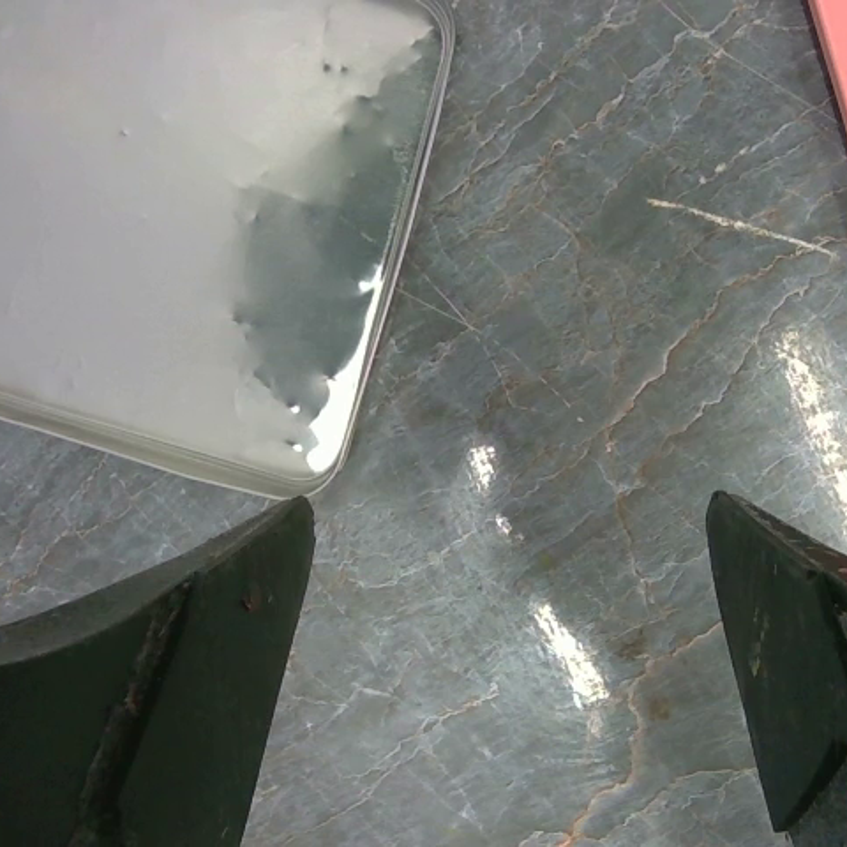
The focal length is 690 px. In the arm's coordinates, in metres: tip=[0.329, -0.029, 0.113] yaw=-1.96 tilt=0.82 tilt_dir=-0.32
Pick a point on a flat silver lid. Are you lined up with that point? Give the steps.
Flat silver lid: at (156, 212)
Spot straight below the gripper: (535, 460)
Offset right in the image ≈ -0.135 m
Offset up in the image ≈ 0.090 m
Image right, in the arm's axes = (cos(yaw), sin(yaw)) = (cos(-1.96), sin(-1.96)) = (-0.379, -0.925)
Image up, in the arm's axes = (-sin(yaw), cos(yaw)) = (0.925, -0.379)
Move = offset right × image right + offset up × image up = -0.135 × (-0.379, -0.925) + 0.090 × (0.925, -0.379) = (0.134, 0.091) m
New position = tip + move = (0.329, -0.029) + (0.134, 0.091) = (0.463, 0.062) m
Length of the move = √(0.134² + 0.091²) = 0.162 m
Lined up (within 0.02 m)? 0.162 ≥ 0.02, so no
